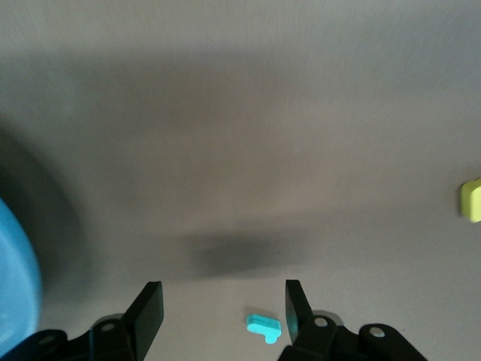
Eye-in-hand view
[request] Which way must you shift to be aligned with the blue plate seen at x=24, y=289: left or right? Tell me briefly.
[reply] Left!
